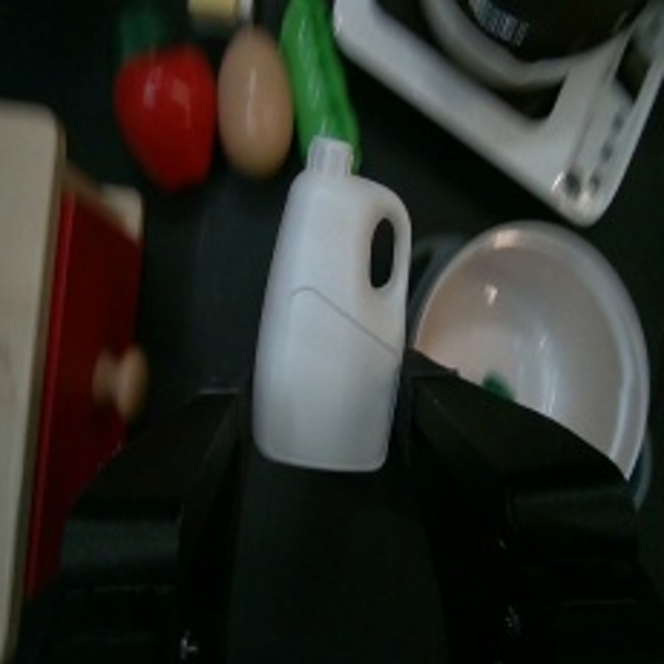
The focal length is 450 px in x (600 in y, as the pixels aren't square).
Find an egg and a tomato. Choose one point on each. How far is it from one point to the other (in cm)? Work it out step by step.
Egg: at (254, 102), depth ≈ 22.1 cm
Tomato: at (168, 107), depth ≈ 21.5 cm
Gap across the image ≈ 4.1 cm
Depth gap = 22.1 − 21.5 = 0.6 cm
Distance = √(gap across the image² + depth gap²) = √(4.1² + 0.6²) = 4.1 cm
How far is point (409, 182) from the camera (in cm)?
25.6
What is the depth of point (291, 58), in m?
0.233
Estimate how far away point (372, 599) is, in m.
0.248
